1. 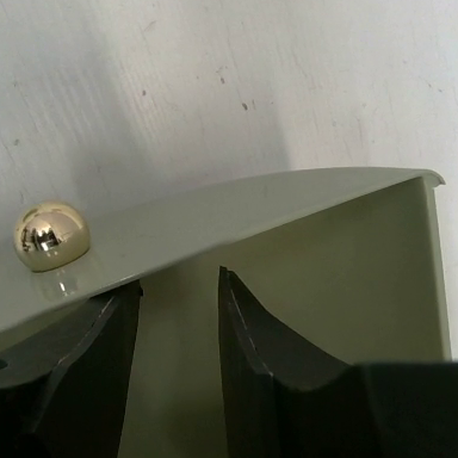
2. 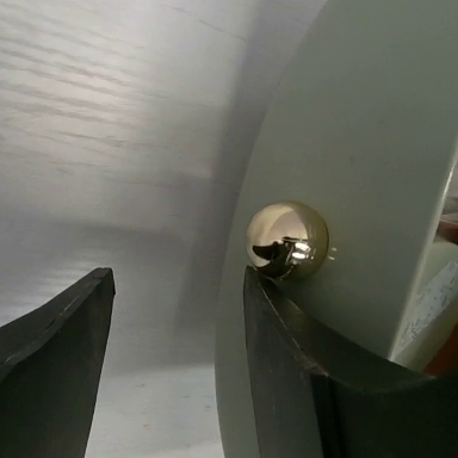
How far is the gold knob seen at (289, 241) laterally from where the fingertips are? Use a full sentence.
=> With respect to the gripper tips, the lateral displacement of the gold knob seen at (289, 241) is 0.030 metres to the right.
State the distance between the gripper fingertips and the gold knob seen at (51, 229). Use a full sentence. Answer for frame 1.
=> The Euclidean distance from the gripper fingertips to the gold knob seen at (51, 229) is 0.042 metres.
